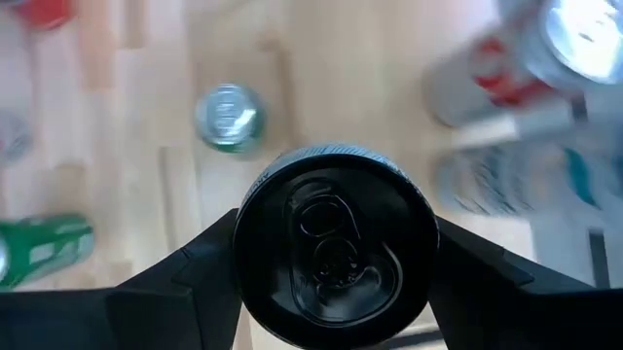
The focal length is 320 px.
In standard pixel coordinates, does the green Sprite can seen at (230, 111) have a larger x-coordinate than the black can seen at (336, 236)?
no
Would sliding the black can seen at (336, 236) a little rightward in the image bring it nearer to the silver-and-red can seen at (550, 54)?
yes
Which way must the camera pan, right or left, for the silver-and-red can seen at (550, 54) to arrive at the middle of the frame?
right
